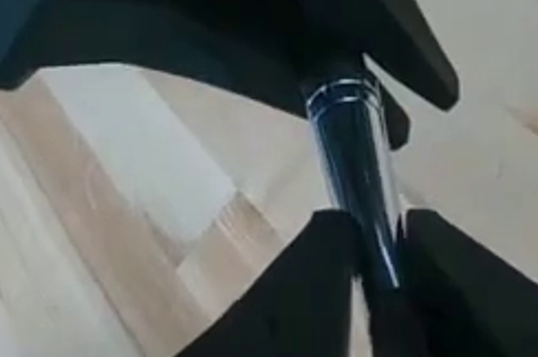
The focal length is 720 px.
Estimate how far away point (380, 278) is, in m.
0.102
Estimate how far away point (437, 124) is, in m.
0.246
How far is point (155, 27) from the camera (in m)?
0.132
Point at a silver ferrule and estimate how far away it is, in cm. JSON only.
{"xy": [342, 104], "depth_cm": 12.2}
